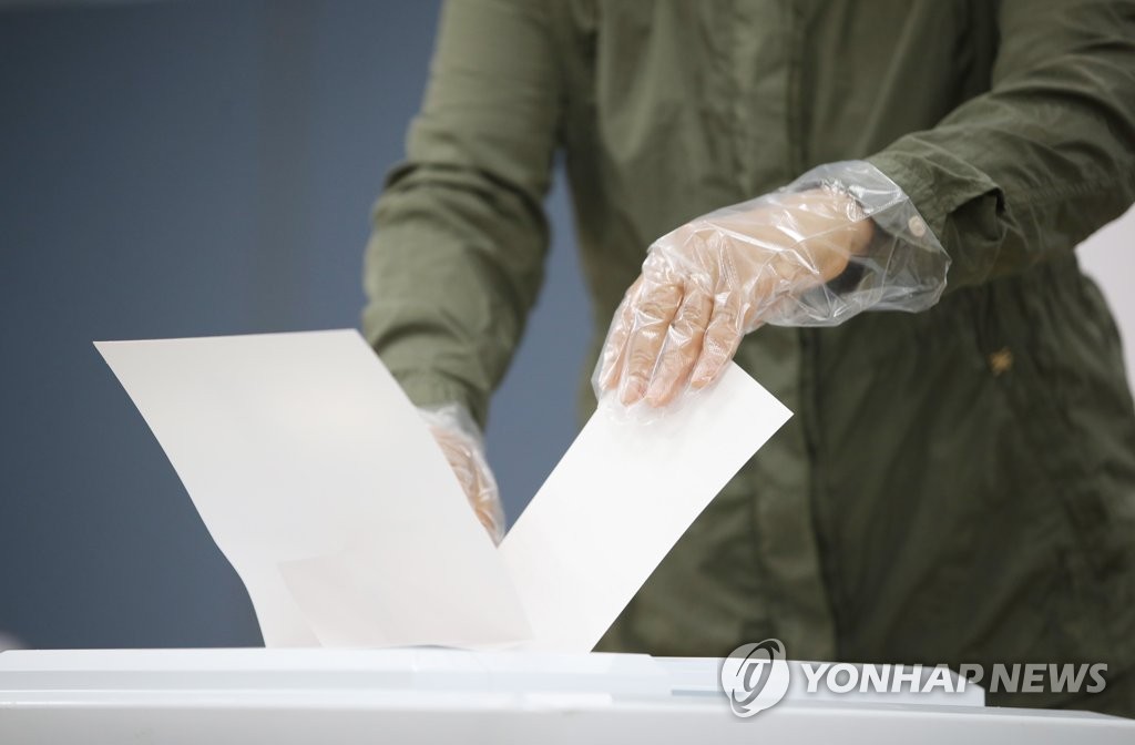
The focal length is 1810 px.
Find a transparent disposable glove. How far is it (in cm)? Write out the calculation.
Pixel: (766, 277)
Edges: (596, 366), (916, 213)
Size in pixels = sqrt((916 - 596)^2 + (366 - 213)^2) = 355 px
Physical size ≈ 20.0 cm
Distance = focal length * physical size / size in pixels = 1810 * 20.0 / 355 = 102.0 cm
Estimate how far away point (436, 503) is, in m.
0.934
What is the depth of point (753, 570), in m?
1.253
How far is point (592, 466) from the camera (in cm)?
97.6
